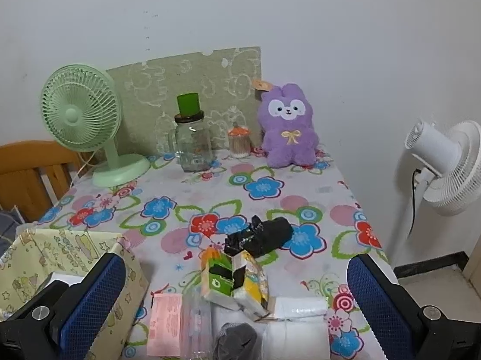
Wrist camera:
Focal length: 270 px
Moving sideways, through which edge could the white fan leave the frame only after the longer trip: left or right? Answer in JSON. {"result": "left"}
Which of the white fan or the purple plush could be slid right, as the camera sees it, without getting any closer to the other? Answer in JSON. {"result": "the white fan"}
